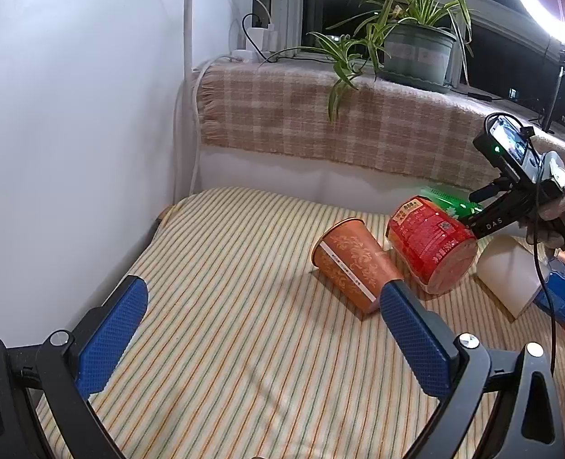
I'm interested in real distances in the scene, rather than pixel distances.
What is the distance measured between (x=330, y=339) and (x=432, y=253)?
135mm

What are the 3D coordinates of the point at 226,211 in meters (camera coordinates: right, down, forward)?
(-0.084, -0.027, 0.412)

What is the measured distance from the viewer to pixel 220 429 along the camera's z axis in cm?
17.2

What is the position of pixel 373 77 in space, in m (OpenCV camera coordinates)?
(0.160, -0.253, 0.406)

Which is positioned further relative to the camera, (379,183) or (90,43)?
(379,183)

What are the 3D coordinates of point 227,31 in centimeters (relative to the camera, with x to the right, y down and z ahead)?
(-10.8, -40.6, 46.4)

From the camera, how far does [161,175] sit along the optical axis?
0.410 metres

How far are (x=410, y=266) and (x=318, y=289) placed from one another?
109 millimetres

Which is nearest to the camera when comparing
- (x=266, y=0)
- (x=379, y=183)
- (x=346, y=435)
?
(x=346, y=435)

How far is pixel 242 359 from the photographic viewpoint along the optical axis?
227mm

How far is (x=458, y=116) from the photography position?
337mm

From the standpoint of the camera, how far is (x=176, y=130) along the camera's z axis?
419mm

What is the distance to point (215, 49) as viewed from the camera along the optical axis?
1.457ft

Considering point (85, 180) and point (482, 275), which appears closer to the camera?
point (85, 180)

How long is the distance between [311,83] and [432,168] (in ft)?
0.763

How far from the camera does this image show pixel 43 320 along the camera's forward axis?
214 millimetres

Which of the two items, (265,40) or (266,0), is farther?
(266,0)

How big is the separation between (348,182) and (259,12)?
2.699 feet

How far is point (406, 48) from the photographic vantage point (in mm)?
382

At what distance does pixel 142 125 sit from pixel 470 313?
49.2cm

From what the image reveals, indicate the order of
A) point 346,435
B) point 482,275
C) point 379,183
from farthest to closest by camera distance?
point 379,183 > point 482,275 > point 346,435

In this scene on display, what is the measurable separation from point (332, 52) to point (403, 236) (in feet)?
0.851

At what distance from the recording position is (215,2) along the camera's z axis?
0.386m
